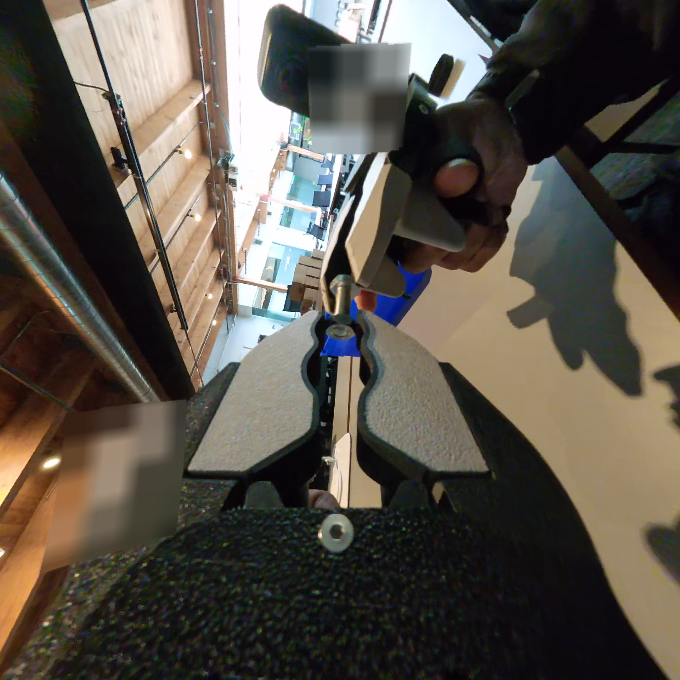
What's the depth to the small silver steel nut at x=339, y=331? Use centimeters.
13.2 cm
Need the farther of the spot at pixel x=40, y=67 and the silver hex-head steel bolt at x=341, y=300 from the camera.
the spot at pixel x=40, y=67
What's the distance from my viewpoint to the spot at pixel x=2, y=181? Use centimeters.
154.3 cm
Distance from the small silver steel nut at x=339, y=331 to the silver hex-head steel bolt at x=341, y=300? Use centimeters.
1.5 cm
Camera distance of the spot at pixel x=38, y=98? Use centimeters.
161.3 cm
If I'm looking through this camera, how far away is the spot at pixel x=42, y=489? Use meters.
3.413 m
